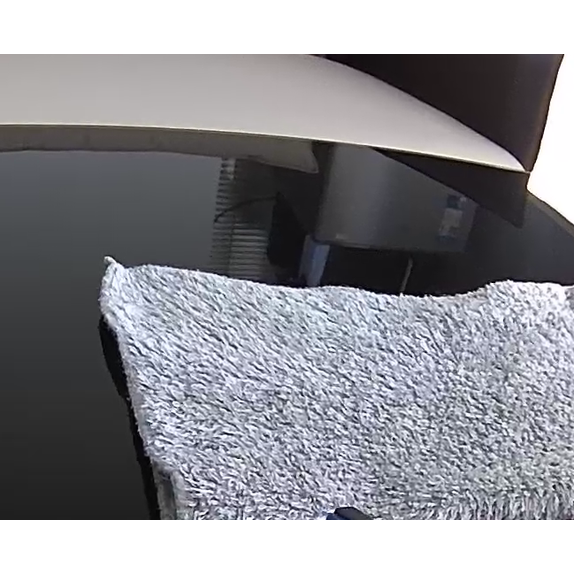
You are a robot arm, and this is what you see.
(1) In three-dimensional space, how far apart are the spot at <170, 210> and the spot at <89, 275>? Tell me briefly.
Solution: Close to 9.1 centimeters.
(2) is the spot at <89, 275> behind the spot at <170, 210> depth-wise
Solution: nope
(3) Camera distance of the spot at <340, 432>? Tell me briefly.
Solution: 23.8 centimeters or so.
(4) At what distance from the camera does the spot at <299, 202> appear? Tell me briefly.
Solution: Roughly 42.8 centimeters.
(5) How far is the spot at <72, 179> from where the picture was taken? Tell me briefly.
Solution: It's about 39.7 centimeters away.
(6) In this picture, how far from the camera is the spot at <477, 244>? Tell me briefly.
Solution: The depth is 43.7 centimeters.
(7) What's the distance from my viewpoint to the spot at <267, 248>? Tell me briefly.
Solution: About 36.3 centimeters.
